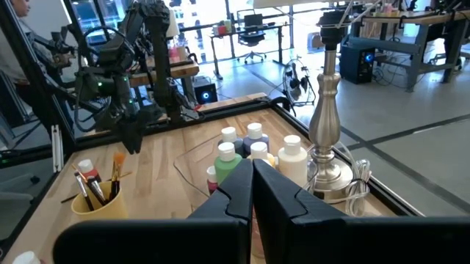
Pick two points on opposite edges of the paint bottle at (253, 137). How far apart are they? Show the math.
Physical size ≈ 4.8 cm
Edges: (243, 140), (267, 135)
Apparent size = √((267 − 243)² + (140 − 135)²) = 25 px
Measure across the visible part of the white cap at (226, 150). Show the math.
Physical size ≈ 3.1 cm
Edges: (226, 142), (226, 160)
Apparent size = 160 − 142 = 18 px
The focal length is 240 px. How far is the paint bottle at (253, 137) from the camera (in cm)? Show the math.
Distance = focal length × physical size ÷ apparent size = 240 × 4.8 ÷ 25 = 46.1 cm
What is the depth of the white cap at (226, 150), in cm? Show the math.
Distance = focal length × physical size ÷ apparent size = 240 × 3.1 ÷ 18 = 41.3 cm
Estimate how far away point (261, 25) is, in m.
3.801
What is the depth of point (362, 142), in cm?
208.8
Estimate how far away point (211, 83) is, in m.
2.559
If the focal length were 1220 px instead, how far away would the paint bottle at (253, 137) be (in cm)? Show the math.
Distance = focal length × physical size ÷ apparent size = 1220 × 4.8 ÷ 25 = 234.2 cm
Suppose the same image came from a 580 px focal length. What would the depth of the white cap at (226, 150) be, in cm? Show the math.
Distance = focal length × physical size ÷ apparent size = 580 × 3.1 ÷ 18 = 99.9 cm
